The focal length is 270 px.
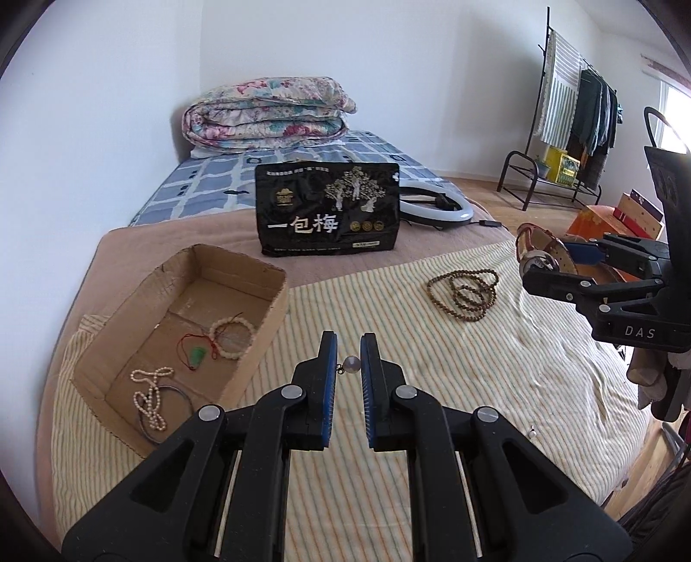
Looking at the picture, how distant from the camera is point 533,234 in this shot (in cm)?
17.1

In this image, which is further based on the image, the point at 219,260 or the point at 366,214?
the point at 366,214

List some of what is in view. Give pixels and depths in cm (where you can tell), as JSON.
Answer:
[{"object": "small pearl earring", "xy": [350, 365], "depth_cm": 12.7}, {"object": "brown bead necklace", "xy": [464, 292]}, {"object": "cardboard box", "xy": [259, 341], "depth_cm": 25.4}, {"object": "pearl strand", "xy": [149, 395]}, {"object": "black snack bag", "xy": [328, 207], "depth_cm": 42.1}, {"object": "folded floral quilt", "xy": [268, 114], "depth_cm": 93.2}]

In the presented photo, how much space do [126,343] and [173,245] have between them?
9.89 inches

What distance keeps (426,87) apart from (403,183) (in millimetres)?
1265

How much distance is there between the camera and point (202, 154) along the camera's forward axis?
0.93 metres

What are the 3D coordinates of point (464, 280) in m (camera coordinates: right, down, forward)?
(0.199, 0.014, 0.418)

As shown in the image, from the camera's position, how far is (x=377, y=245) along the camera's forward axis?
45.8 cm

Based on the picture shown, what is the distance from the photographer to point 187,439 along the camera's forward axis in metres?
0.05

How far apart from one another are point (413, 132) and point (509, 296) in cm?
160.1

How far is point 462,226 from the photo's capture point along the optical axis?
22.54 inches

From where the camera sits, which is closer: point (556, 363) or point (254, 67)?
point (556, 363)

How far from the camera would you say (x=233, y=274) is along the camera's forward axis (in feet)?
1.14

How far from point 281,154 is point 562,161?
83.29 inches

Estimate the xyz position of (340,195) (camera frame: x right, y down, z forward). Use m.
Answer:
(-0.010, -0.123, 0.416)

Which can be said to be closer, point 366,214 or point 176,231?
point 366,214

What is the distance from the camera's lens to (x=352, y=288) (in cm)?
38.5

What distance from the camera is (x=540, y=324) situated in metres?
0.35
